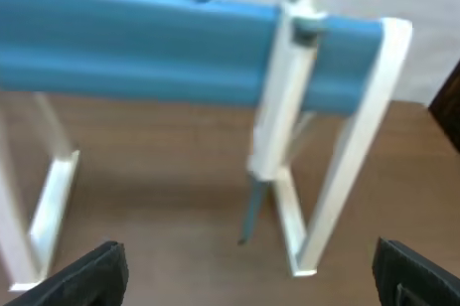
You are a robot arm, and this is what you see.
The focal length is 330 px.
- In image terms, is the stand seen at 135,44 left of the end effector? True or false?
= True
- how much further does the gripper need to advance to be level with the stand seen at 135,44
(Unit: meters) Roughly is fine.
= 0.14
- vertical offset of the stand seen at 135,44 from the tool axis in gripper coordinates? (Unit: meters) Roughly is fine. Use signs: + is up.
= 0.03
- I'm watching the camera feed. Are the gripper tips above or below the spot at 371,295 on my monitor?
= Above
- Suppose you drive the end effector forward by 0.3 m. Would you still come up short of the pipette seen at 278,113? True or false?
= False
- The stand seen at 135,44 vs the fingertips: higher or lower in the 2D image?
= Higher
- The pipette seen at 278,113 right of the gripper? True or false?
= True
